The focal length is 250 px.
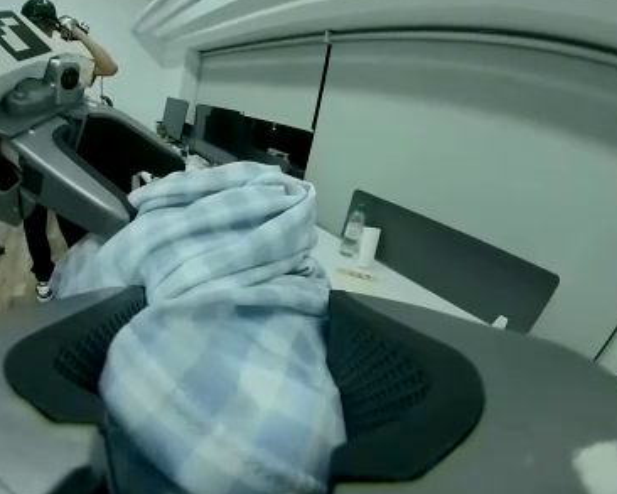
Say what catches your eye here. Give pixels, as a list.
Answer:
- cloth [219, 371]

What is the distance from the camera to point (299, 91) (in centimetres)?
142.4

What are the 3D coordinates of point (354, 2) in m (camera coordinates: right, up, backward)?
(0.296, 1.090, -0.859)

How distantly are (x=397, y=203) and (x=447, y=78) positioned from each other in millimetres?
614

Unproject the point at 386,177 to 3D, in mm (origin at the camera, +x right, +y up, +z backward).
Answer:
(399, 326, -1258)

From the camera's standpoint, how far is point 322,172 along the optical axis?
1489mm

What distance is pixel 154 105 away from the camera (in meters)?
2.538

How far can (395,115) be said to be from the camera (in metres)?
1.132

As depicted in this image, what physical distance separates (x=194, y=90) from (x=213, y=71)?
0.401 meters

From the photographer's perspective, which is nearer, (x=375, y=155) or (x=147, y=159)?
(x=147, y=159)

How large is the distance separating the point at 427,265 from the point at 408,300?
0.510ft

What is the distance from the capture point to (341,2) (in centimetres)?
89.5

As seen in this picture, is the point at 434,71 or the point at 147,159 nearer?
the point at 147,159

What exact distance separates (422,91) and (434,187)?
43.5cm

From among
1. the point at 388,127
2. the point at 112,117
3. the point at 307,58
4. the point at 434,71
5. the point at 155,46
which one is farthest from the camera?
the point at 155,46

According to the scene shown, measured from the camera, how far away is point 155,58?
224.8cm

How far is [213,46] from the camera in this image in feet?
5.807

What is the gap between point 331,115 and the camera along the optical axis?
1.345 m
